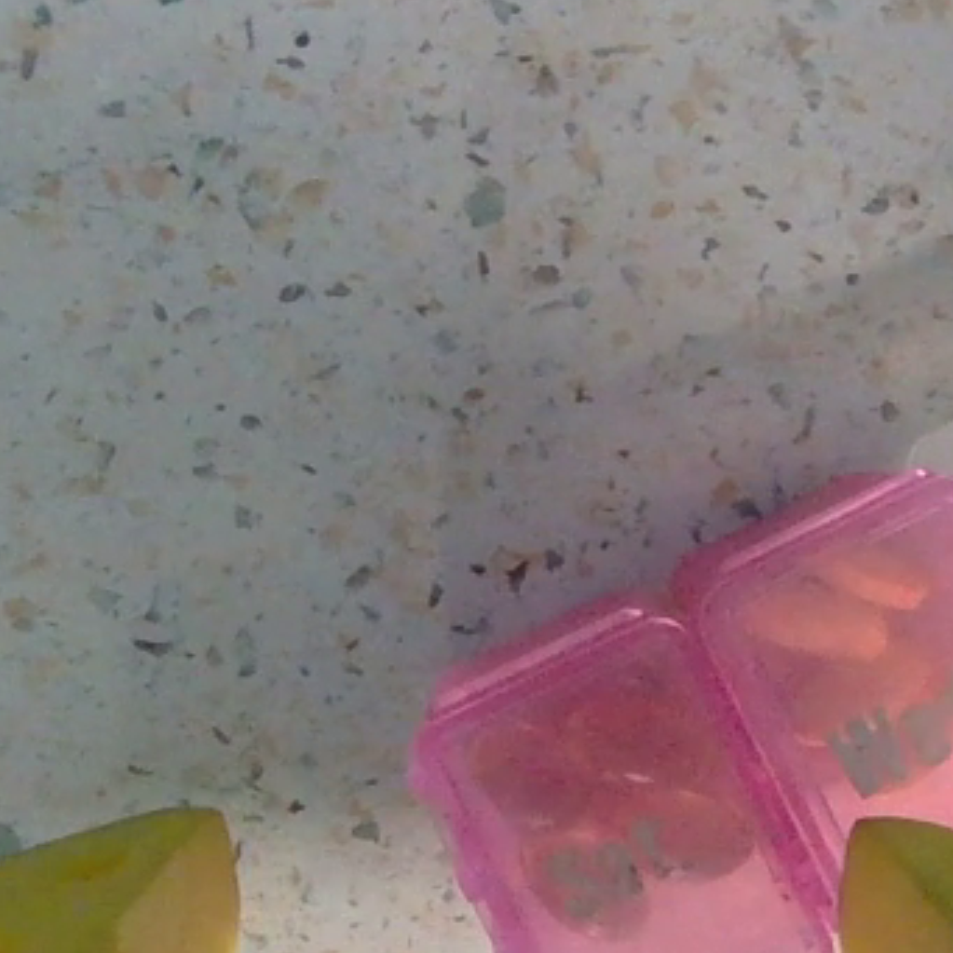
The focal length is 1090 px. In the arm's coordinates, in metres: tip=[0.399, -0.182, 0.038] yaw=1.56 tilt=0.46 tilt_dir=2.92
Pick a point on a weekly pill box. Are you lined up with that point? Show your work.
Weekly pill box: at (828, 783)
Going straight down, the gripper lands at: (530, 857)
Gap right in the image ≈ 0.027 m
Gap up in the image ≈ 0.006 m
Image right, in the arm's axes = (cos(yaw), sin(yaw)) = (cos(1.56), sin(1.56)) = (0.011, 1.000)
Image up, in the arm's axes = (-sin(yaw), cos(yaw)) = (-1.000, 0.011)
Move = gap right · image right + gap up · image up = 0.027 · (0.011, 1.000) + 0.006 · (-1.000, 0.011) = (-0.006, 0.027) m
Target = tip + move = (0.399, -0.182) + (-0.006, 0.027) = (0.393, -0.155) m
Distance to move = √((-0.006)² + 0.027²) = 0.028 m
Lined up (within 0.02 m)? 0.028 ≥ 0.02, so no
